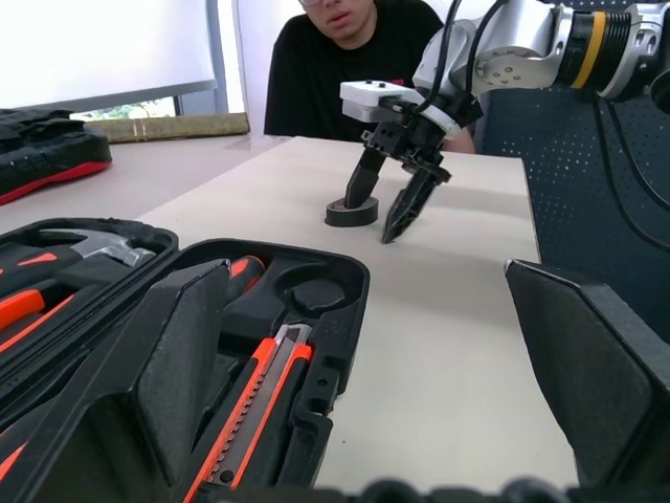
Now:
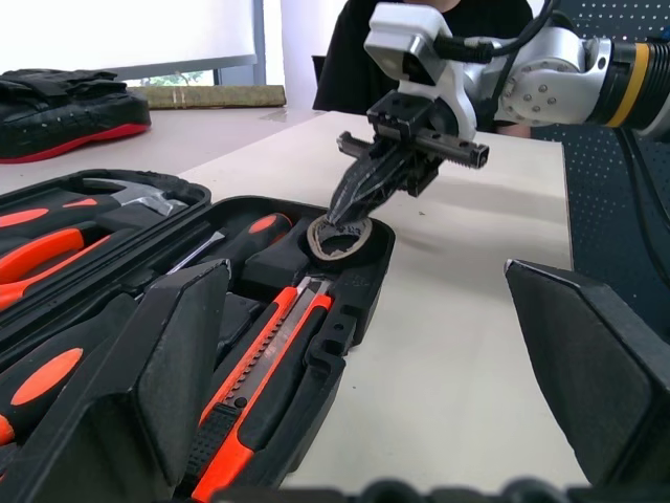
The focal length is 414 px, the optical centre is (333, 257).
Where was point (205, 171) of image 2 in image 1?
[172, 209]
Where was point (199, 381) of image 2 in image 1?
on the gripper
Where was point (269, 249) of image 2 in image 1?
[244, 297]
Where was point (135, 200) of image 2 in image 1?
[98, 251]
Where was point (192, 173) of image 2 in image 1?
[157, 212]
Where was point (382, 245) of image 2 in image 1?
[358, 284]
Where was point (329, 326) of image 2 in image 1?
[312, 381]
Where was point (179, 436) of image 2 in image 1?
on the gripper
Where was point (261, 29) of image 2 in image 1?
[219, 55]
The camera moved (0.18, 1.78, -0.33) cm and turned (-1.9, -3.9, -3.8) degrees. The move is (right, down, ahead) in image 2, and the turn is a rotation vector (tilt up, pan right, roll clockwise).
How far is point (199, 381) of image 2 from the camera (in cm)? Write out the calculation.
Same point in image 1: it moves with the camera, so can't triangulate
Depth by eye ≈ 8.1 cm
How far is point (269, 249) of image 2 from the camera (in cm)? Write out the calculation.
Same point in image 1: (244, 297)
Lens distortion: small
Without the rotation = (244, 297) rotated by (1.9, 3.9, 3.8) degrees = (271, 278)
Disparity in y = 278 − 249 = 29 px
Pixels from centre = 278 − 257 = 21 px
Depth = (focal length × move down − pixels from centre × move ahead) / disparity = (414 × 1.78 − 21 × (-0.33)) / 29 = (736.92 − (-6.93)) / 29 = 743.85 / 29 = 25.7 cm
